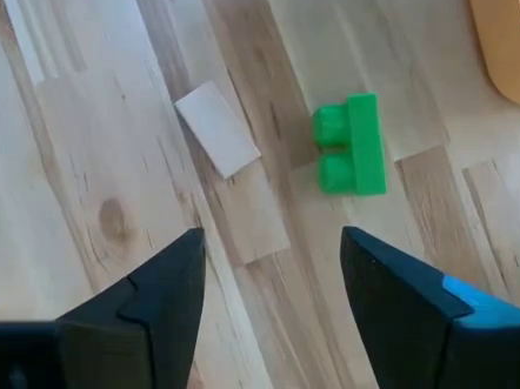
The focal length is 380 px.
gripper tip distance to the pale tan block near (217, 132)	6 inches
